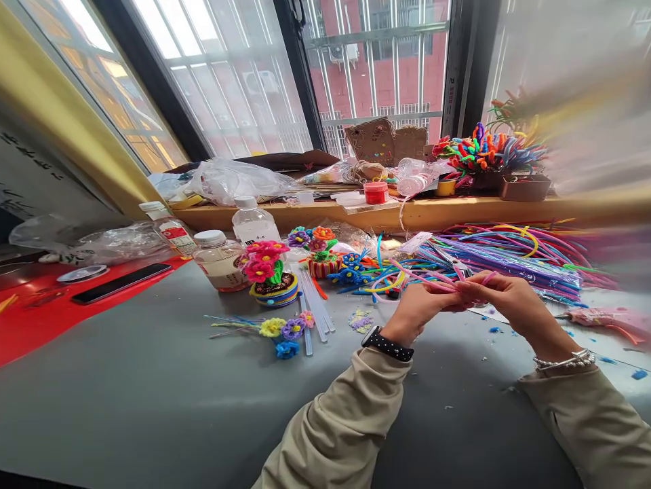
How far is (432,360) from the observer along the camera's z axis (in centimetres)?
25.6

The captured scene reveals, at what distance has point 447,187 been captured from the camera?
1.749ft

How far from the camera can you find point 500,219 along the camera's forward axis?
0.449m

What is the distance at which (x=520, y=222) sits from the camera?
1.416 feet

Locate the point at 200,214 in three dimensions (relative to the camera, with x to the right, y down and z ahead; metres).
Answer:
(-0.378, -0.131, 0.815)

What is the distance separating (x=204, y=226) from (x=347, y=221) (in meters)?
0.488

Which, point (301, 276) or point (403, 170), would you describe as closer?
point (301, 276)

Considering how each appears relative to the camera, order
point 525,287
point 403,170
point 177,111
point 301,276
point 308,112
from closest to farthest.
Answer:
point 525,287, point 301,276, point 403,170, point 308,112, point 177,111

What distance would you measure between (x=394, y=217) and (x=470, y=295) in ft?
1.328

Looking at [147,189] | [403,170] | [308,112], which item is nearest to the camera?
[403,170]

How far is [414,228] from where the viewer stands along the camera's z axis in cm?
57.5

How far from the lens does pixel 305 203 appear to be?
65.5cm

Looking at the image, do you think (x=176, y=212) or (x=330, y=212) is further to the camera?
(x=176, y=212)

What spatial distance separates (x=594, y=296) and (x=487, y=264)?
19.1 cm

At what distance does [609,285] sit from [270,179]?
89.9 centimetres

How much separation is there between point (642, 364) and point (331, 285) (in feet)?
1.522

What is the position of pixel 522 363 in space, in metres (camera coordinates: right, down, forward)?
(0.240, 0.198, 0.215)

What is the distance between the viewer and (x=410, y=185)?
508 millimetres

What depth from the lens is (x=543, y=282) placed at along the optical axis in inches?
11.48

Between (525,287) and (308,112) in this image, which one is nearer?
(525,287)

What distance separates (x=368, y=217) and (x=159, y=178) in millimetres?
935

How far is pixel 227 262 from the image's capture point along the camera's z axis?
430 millimetres

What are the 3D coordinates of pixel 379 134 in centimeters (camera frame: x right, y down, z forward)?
(25.6, -69.6, 97.2)
